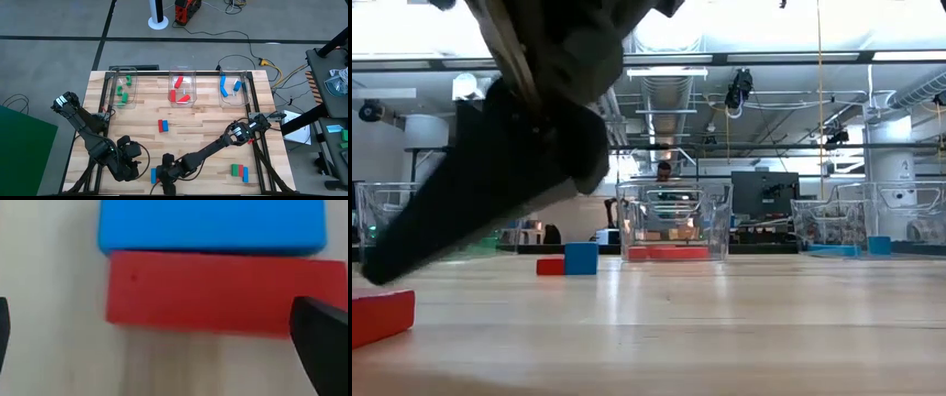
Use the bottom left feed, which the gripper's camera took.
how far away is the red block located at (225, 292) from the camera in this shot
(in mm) About 126 mm
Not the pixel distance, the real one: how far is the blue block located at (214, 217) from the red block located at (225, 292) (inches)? About 1.0 in
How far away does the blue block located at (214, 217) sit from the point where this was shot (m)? About 0.128 m
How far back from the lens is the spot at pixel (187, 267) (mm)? About 127 mm
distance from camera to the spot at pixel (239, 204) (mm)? About 128 mm
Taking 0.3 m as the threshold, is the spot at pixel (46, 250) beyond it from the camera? No
